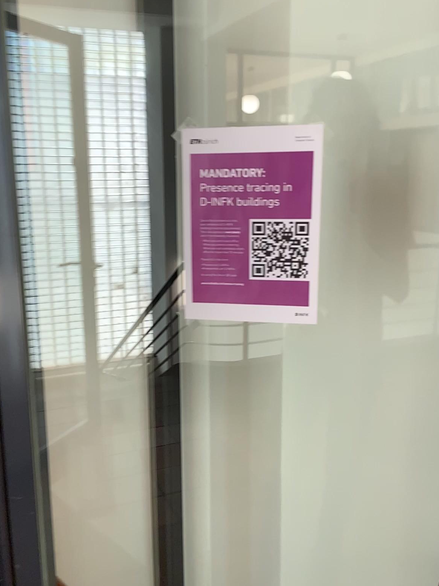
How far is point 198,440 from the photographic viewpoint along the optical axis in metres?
1.46

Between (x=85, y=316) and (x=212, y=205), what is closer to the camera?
(x=212, y=205)

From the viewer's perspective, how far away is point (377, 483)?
1457 mm

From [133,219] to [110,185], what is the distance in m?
0.13

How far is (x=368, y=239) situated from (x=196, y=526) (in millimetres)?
819

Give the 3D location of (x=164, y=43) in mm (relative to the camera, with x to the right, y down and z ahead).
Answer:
(-120, -547, 1324)

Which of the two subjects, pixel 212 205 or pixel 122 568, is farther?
pixel 122 568

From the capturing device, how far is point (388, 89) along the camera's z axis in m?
1.29

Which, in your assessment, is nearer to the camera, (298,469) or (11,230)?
(11,230)

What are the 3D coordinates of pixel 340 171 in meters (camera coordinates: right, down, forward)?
(0.28, -0.28, 1.41)

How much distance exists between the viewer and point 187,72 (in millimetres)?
1288

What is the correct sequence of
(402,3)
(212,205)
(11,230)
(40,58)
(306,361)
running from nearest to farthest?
(212,205) → (11,230) → (402,3) → (306,361) → (40,58)

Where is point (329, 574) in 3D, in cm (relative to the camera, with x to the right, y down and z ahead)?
(29, 75, 161)

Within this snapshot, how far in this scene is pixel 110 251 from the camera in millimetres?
1641

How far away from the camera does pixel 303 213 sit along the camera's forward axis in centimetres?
90

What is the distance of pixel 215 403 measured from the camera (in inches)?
58.4

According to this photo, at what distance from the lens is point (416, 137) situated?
1.26m

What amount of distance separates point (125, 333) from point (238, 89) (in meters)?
0.70

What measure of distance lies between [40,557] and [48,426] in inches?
35.4

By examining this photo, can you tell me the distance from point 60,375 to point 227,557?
0.78 metres

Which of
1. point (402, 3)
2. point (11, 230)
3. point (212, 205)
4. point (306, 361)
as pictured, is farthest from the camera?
point (306, 361)

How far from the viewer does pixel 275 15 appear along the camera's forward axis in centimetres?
138

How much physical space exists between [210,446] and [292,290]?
68cm
